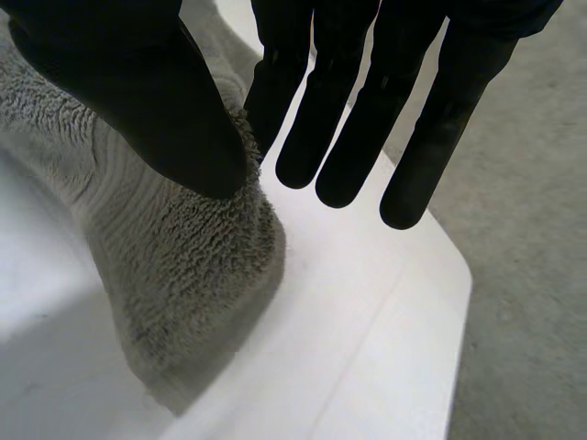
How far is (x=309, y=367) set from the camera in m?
0.278

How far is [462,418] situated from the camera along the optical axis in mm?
760

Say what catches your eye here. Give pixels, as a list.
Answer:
- bunched towel [184, 266]

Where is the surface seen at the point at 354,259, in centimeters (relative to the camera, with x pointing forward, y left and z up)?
(39.4, -7.0, -4.7)

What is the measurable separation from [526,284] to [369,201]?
341 mm

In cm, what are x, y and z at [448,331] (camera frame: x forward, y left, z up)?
(45.4, -19.9, -14.5)

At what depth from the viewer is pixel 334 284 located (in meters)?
0.350

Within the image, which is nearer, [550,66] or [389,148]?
[550,66]

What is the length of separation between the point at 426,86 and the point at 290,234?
395 mm

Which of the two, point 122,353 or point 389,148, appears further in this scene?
point 389,148

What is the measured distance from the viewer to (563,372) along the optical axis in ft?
2.047

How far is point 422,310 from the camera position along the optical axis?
437mm

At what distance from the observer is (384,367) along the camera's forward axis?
336mm

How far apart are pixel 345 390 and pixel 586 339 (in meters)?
0.537

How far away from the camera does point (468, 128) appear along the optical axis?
1.876ft

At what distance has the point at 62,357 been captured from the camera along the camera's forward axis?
0.180m

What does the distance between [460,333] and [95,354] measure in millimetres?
442

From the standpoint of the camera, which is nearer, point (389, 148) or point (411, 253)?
point (411, 253)
